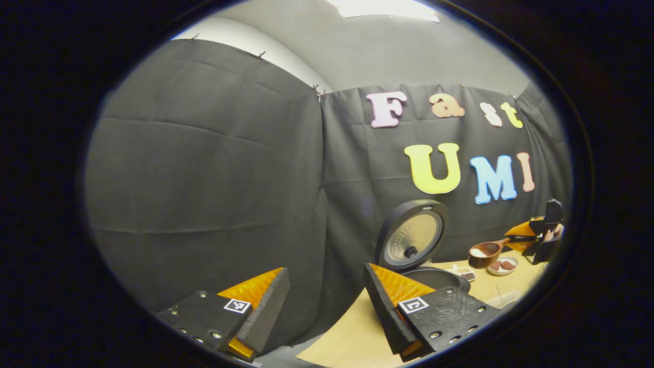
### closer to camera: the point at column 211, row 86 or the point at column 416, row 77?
point at column 211, row 86

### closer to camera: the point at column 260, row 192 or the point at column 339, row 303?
point at column 260, row 192

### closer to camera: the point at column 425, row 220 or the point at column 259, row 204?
point at column 425, row 220

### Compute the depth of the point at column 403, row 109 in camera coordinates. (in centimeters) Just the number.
93.7

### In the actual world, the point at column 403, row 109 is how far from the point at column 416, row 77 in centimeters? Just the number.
195.6

